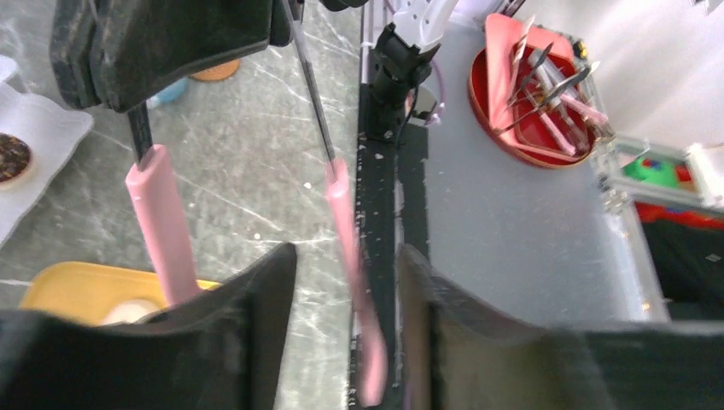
From the tips of the fingers, how far is it to the yellow tray at pixel (76,290)? Reply in plain English.
Answer: The fingertips are 0.416 m from the yellow tray at pixel (76,290).
